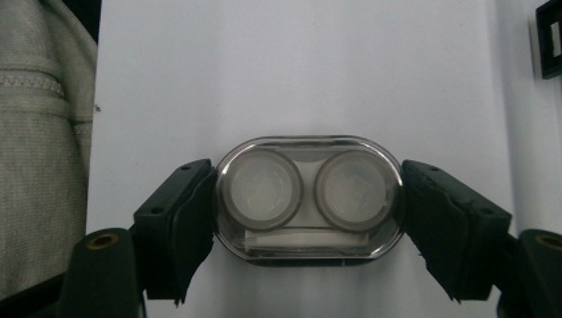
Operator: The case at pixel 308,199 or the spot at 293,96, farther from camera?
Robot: The spot at 293,96.
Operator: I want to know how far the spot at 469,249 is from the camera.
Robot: 6.3 centimeters.
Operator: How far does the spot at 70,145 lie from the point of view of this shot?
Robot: 15.4 centimeters.
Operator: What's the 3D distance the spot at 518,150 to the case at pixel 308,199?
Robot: 8.7 centimeters.
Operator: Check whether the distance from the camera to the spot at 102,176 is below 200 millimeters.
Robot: Yes.
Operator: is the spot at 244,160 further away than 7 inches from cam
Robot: No.
